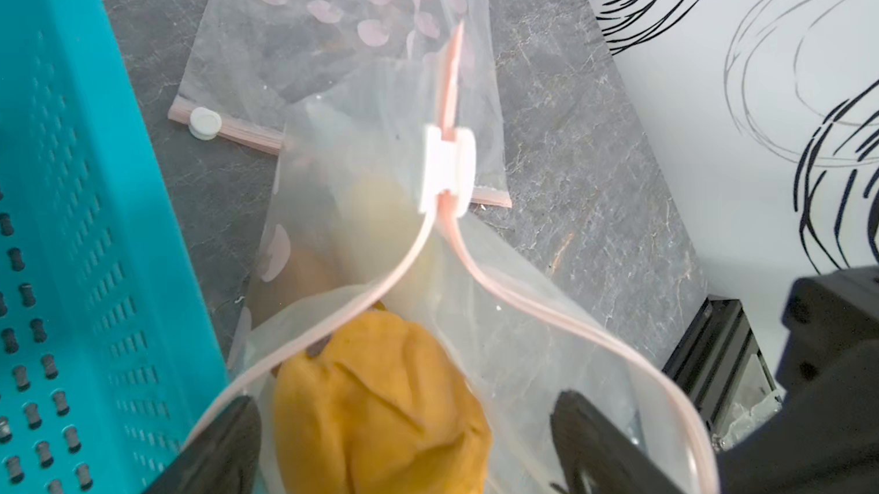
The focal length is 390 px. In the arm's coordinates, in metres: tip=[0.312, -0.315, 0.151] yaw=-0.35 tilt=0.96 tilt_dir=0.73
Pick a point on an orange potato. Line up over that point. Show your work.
Orange potato: pixel (380, 425)
Going straight down, the gripper lands at: (382, 412)
Gap right in the image: about 0.000 m
Gap up in the image: about -0.003 m
Image right, in the arm's axes = (cos(yaw), sin(yaw)) = (cos(-0.35), sin(-0.35)) = (0.939, -0.343)
Image up, in the arm's axes = (-sin(yaw), cos(yaw)) = (0.343, 0.939)
Move = gap right * image right + gap up * image up = 0.000 * (0.939, -0.343) + (-0.003) * (0.343, 0.939) = (-0.001, -0.003) m
Goal = tip + move = (0.312, -0.315) + (-0.001, -0.003) = (0.311, -0.318) m
Length of the move = sqrt((-0.001)^2 + (-0.003)^2) = 0.003 m
Lined up before moving (within 0.02 m)? 0.003 < 0.02, so yes
